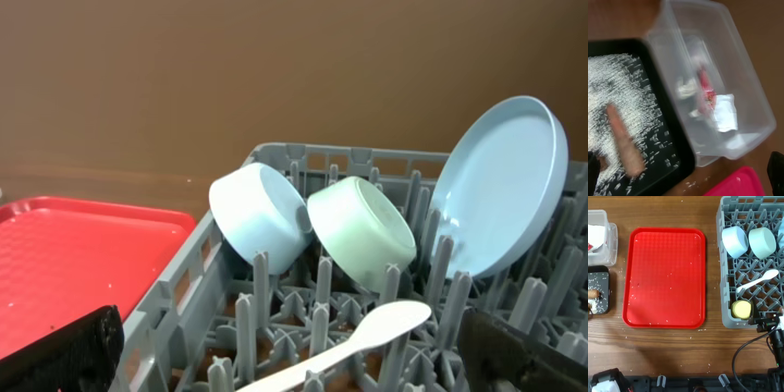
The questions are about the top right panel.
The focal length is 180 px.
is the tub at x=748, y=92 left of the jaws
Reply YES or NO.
NO
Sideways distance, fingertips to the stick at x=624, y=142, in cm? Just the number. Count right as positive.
-9.1
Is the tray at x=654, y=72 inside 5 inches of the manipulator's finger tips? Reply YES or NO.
NO
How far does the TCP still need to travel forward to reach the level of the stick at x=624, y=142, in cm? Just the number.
14.4
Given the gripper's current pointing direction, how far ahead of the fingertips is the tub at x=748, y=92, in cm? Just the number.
31.6
